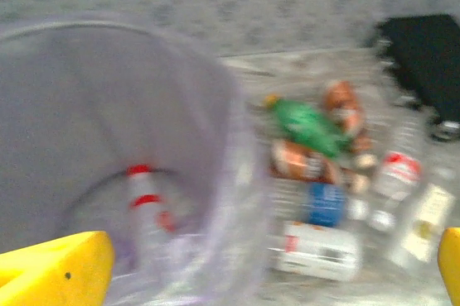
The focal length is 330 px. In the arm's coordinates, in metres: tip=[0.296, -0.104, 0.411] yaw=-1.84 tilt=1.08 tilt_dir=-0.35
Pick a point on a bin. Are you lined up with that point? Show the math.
Bin: at (100, 92)
Spot straight below the gripper: (246, 301)
Offset right in the image ≈ -0.165 m
Offset up in the image ≈ 0.210 m
Image right, in the arm's axes = (cos(yaw), sin(yaw)) = (cos(-1.84), sin(-1.84)) = (-0.266, -0.964)
Image up, in the arm's axes = (-sin(yaw), cos(yaw)) = (0.964, -0.266)
Move = offset right × image right + offset up × image up = -0.165 × (-0.266, -0.964) + 0.210 × (0.964, -0.266) = (0.246, 0.103) m
Goal = tip + move = (0.296, -0.104) + (0.246, 0.103) = (0.542, -0.001) m
Distance to move = √(0.246² + 0.103²) = 0.267 m
Lined up (within 0.02 m)? 0.267 ≥ 0.02, so no
